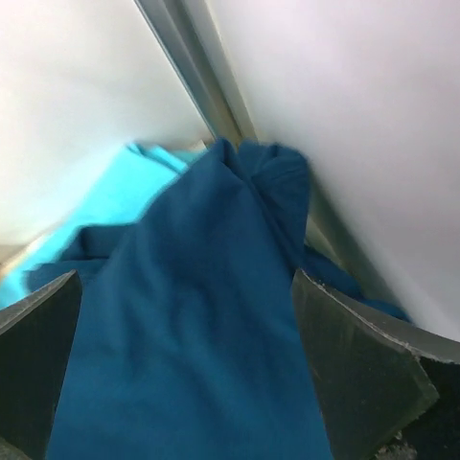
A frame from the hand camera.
I need to line up with the blue cloth at column 140, row 172. How far sideways in inches?
1.4in to the left.
Tool tip moves 10in along its heading. Still short of the blue cloth at column 140, row 172 afterwards? Return a boolean.
False
